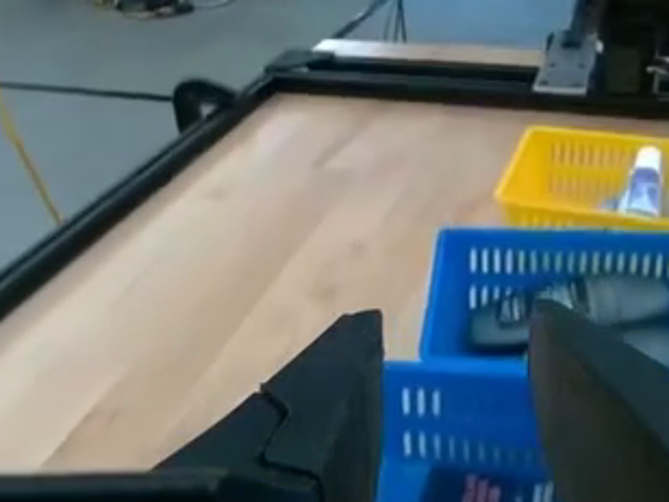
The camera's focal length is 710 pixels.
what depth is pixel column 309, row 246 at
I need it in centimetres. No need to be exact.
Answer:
51
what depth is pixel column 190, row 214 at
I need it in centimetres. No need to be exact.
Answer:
57
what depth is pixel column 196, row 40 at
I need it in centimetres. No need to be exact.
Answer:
381
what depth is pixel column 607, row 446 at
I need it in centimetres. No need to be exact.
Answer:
8
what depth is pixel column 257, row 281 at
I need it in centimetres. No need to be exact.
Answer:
48
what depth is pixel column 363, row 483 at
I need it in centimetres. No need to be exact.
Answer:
8
